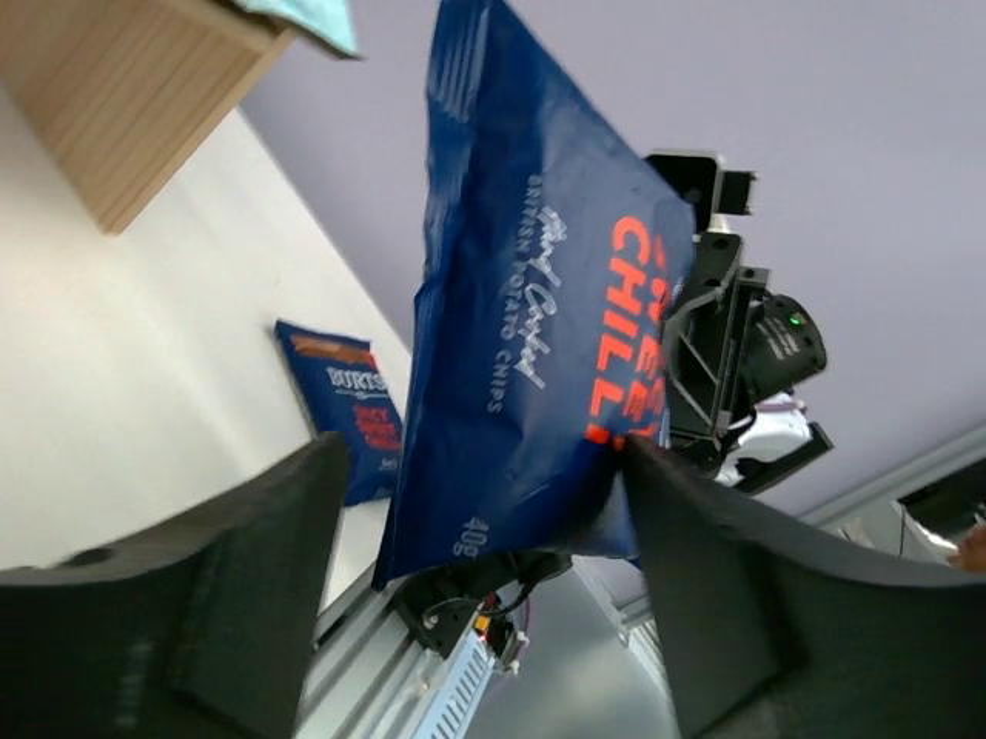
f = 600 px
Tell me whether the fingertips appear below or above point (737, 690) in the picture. Above.
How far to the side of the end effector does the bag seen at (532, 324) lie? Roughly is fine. Right 1cm.
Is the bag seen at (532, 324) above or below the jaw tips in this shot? Above.
